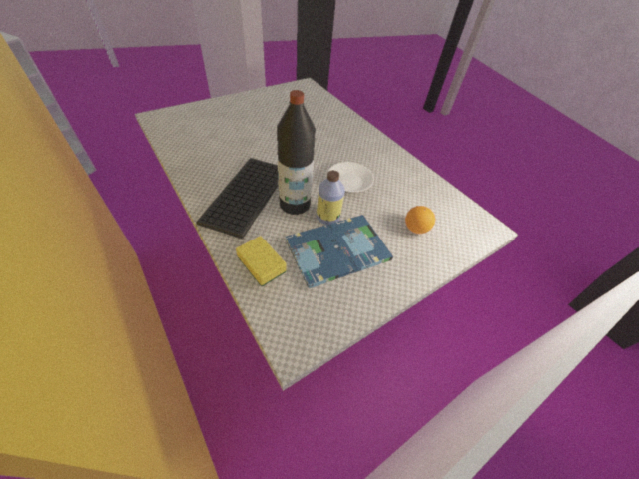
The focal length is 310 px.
Query: If I drew a straight line from the keyboard at (x=242, y=199) to the sponge at (x=261, y=260), how long would it be? Answer in centimeters.
Result: 23.0
Query: Using depth, how far is the book at (x=336, y=250) from the bottle at (x=330, y=199)? Answer in centimeters.
Result: 12.8
Query: Any idea how far pixel (x=268, y=158) is from pixel (x=58, y=274)? Answer in centimeters.
Result: 66.1
Query: What's the depth of the keyboard at (x=242, y=199) in this frame? Answer in centimeters.
Result: 85.6
Query: Estimate the camera's range to the bottle at (x=330, y=199). Answer in centimeters.
Result: 77.0
Query: Along the viewing direction, how far away is pixel (x=98, y=323)? Answer in centimeters.
Result: 55.6
Query: So how far away from us is the sponge at (x=261, y=260) in this picture? Answer in centimeters.
Result: 70.8
